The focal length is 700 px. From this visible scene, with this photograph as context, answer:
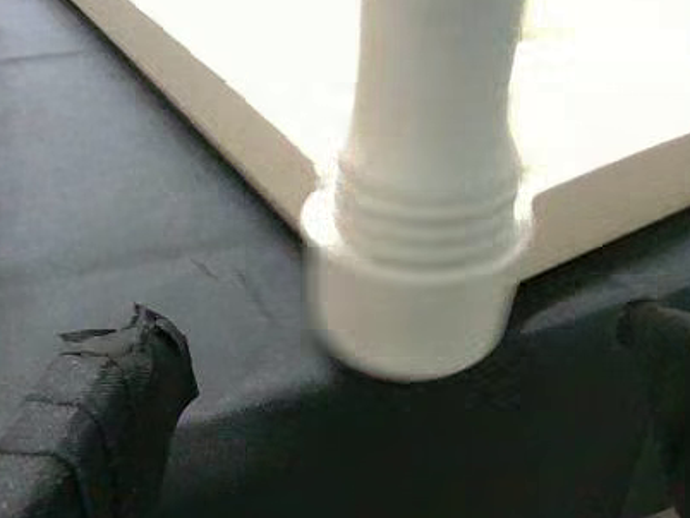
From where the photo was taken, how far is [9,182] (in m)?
0.265

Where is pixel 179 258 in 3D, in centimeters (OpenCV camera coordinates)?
(-5.3, 0.0, 22.4)

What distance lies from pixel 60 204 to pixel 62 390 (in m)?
0.195

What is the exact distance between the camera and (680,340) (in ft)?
0.293

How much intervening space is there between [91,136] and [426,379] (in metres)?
0.192

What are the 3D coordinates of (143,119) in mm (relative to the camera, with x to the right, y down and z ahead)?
(-88, -61, 310)

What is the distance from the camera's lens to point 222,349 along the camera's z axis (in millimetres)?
189

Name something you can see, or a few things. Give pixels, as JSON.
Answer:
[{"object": "socket", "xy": [411, 313]}]

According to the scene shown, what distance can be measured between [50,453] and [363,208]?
0.097m

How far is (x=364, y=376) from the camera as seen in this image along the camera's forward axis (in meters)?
0.180

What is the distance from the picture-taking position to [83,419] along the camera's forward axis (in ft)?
0.231

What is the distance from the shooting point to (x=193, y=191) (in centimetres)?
25.9

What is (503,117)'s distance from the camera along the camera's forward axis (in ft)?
0.450

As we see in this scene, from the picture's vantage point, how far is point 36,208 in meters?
0.250

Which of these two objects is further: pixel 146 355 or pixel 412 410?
pixel 412 410

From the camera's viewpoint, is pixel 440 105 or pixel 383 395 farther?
pixel 383 395

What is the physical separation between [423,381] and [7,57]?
1.020ft

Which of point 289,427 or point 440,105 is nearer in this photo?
point 440,105
